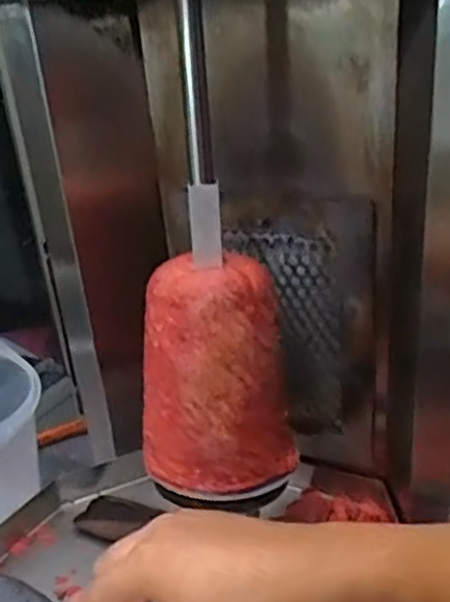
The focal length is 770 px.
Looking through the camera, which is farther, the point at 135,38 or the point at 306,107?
the point at 135,38

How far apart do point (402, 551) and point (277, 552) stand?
0.065 meters

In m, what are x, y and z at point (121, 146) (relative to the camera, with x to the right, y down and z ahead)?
(-0.104, -0.151, 0.816)

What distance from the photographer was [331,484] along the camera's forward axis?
793 mm

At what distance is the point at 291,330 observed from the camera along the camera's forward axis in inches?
28.58

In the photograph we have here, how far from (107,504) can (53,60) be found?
43.3 centimetres

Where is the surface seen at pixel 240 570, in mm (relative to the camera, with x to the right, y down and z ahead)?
(8, 133, 369)

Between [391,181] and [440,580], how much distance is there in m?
0.359

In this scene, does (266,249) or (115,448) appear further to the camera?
(115,448)

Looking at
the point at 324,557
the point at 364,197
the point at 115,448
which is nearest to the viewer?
the point at 324,557

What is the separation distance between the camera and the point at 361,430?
76.5 centimetres

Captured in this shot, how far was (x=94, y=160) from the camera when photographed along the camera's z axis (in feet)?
2.745

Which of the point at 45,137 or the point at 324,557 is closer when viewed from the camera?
the point at 324,557

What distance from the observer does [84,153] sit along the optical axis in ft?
2.728

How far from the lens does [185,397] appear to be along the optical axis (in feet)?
2.000

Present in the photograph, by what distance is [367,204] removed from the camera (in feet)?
2.174

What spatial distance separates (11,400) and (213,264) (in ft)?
1.208

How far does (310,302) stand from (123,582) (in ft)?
1.265

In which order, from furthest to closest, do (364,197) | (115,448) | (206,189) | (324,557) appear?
1. (115,448)
2. (364,197)
3. (206,189)
4. (324,557)

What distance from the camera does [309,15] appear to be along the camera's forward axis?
0.610 m

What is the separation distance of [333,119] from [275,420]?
9.53 inches

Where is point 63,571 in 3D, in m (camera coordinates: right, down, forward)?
(-0.160, 0.267, 0.736)

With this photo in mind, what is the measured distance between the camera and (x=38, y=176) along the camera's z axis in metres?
0.731
